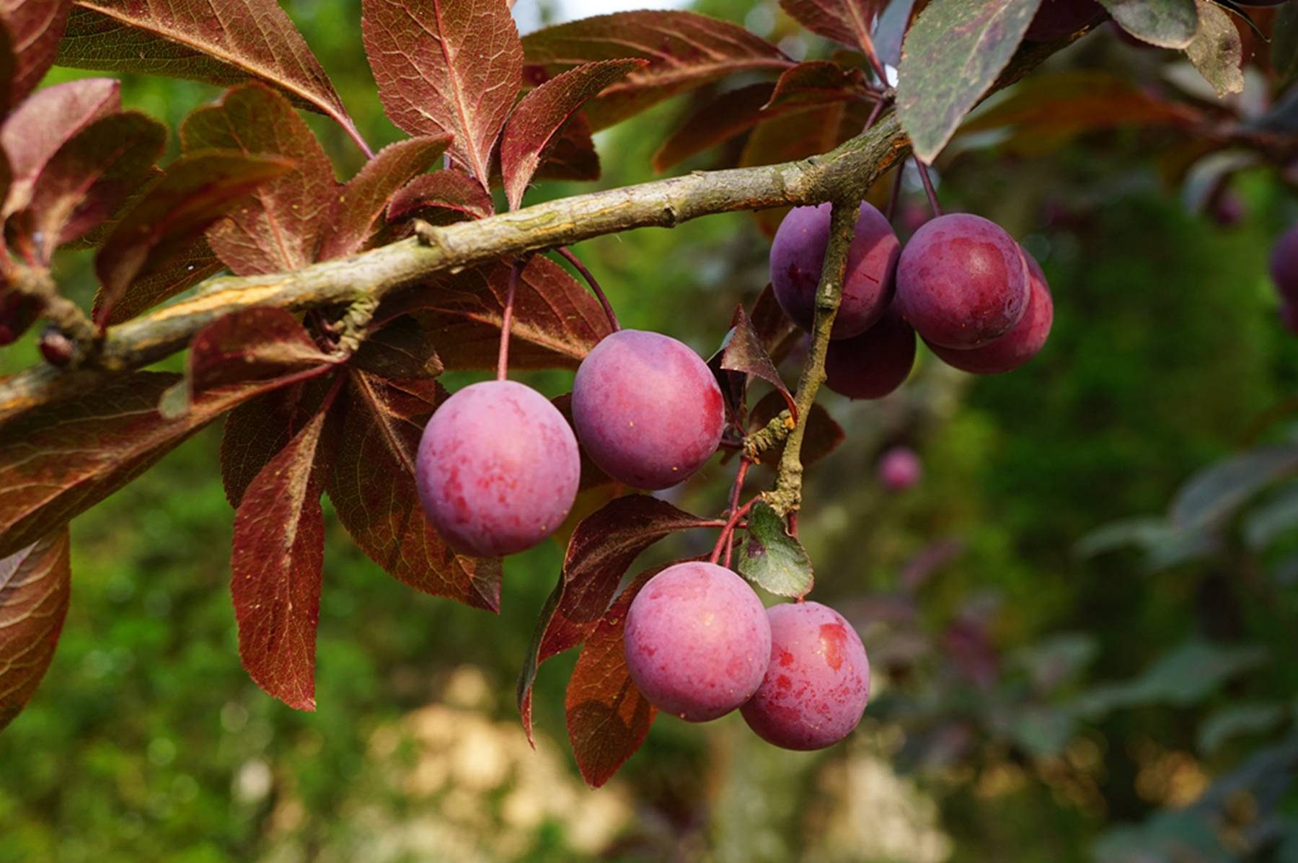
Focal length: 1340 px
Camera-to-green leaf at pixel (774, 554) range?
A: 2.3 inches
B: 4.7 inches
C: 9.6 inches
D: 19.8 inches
C: 9.6 inches
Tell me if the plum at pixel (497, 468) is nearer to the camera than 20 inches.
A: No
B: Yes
B: Yes
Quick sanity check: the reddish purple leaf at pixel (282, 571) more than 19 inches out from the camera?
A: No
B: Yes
A: No
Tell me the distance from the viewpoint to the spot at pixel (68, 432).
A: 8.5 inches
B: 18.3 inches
A: 8.5 inches
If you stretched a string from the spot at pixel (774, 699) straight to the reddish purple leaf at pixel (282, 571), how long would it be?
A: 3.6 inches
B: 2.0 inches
A: 3.6 inches
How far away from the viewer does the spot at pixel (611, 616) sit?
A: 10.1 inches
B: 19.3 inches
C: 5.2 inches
A: 10.1 inches
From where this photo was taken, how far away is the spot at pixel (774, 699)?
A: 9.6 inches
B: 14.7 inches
A: 9.6 inches
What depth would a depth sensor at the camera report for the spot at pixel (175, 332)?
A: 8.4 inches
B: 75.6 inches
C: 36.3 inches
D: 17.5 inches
A: 8.4 inches
